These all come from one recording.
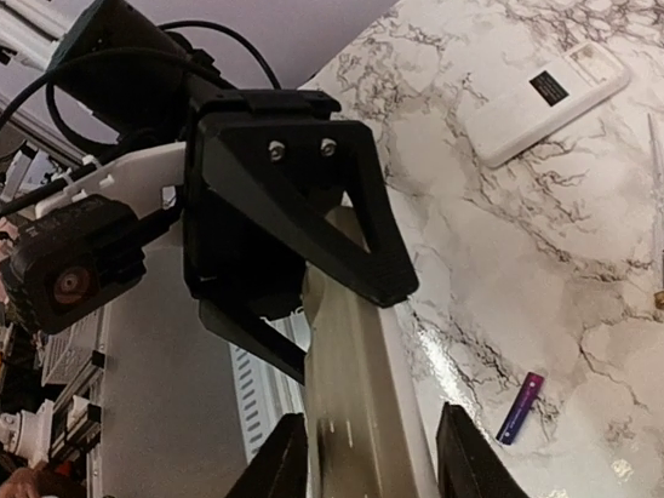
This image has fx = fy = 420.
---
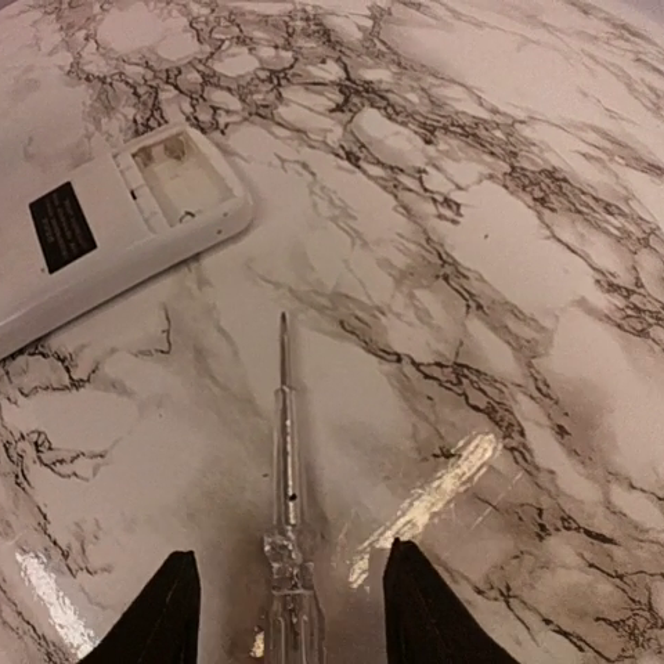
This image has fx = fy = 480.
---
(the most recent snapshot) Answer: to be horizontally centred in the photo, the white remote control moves right.
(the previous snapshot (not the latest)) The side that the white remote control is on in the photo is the right.
